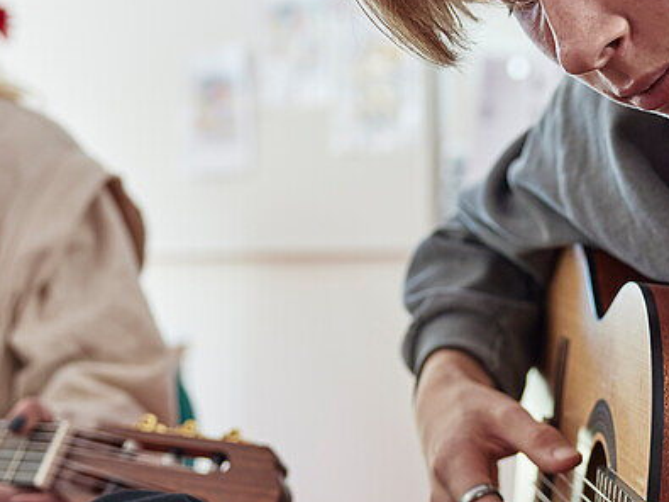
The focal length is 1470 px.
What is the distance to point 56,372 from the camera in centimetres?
149

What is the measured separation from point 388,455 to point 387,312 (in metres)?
0.29

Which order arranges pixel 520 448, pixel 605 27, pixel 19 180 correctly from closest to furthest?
pixel 605 27
pixel 520 448
pixel 19 180

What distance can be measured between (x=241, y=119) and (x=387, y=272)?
0.52 meters

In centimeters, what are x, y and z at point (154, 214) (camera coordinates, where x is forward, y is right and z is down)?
(351, -43, -9)

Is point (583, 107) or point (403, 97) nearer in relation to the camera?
point (583, 107)

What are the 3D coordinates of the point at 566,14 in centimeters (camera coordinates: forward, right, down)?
(83, 13, -14)

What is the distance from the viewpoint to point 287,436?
129 inches

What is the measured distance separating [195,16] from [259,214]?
0.50 meters

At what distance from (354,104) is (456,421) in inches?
81.0

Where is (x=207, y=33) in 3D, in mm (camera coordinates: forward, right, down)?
(3379, -295, -506)

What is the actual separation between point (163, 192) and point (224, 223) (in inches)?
8.0

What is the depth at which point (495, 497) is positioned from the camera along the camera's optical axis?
3.46ft

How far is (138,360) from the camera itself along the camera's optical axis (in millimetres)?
1513

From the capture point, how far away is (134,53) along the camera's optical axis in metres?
3.50

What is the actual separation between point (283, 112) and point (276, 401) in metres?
0.64

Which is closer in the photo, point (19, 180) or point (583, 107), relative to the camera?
point (583, 107)

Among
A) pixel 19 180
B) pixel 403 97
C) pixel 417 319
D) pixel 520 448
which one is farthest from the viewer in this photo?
pixel 403 97

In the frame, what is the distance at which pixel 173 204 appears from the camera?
346 centimetres

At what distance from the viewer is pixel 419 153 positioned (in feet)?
9.99

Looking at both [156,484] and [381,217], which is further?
[381,217]

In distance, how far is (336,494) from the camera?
3190 mm

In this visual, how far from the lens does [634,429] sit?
940 millimetres
